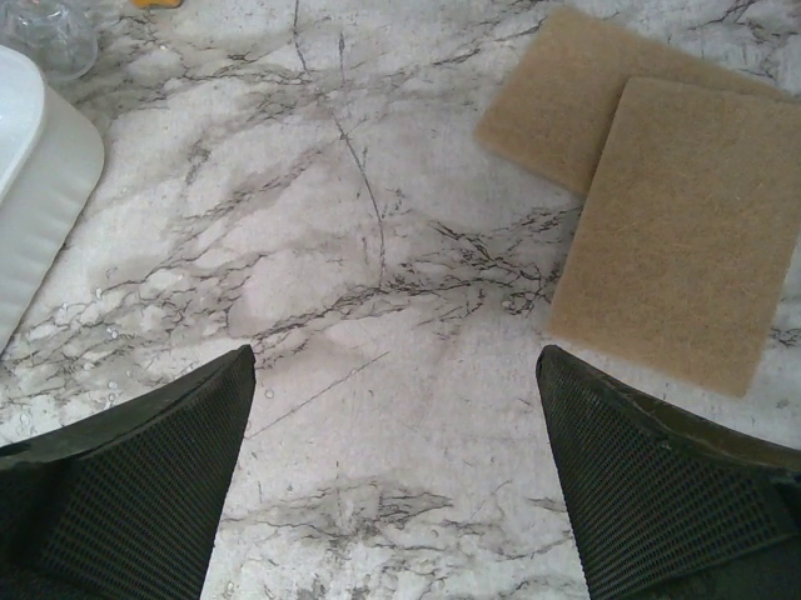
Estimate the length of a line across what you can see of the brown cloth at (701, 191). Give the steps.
Physical size ≈ 14.7 cm
Opposite edges: (644, 364), (734, 94)
Size in pixels = √((734 − 644)² + (364 − 94)²) = 285 px
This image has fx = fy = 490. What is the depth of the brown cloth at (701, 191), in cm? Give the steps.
Depth = focal length × physical size / size in pixels = 490 × 14.7 / 285 = 25.3 cm
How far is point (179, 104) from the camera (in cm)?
34.7
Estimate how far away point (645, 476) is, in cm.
8.5
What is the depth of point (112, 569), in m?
0.076
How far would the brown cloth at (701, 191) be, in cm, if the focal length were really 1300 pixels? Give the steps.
Depth = focal length × physical size / size in pixels = 1300 × 14.7 / 285 = 67.1 cm
